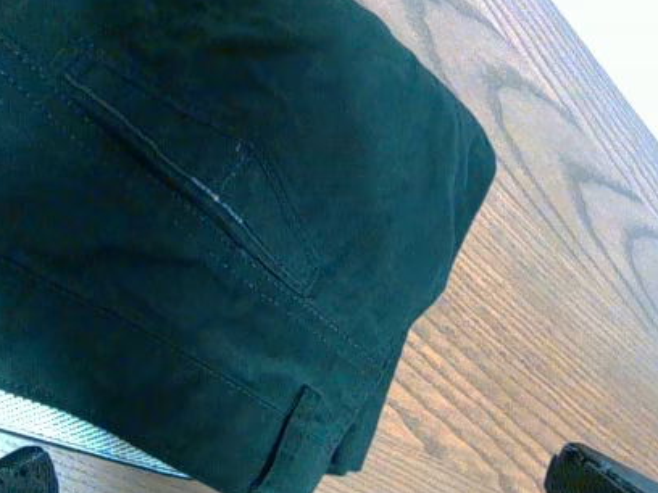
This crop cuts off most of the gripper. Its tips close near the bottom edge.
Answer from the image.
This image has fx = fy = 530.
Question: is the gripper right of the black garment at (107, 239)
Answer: Yes

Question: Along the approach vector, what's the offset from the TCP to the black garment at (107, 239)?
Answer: About 4.2 inches along the axis.

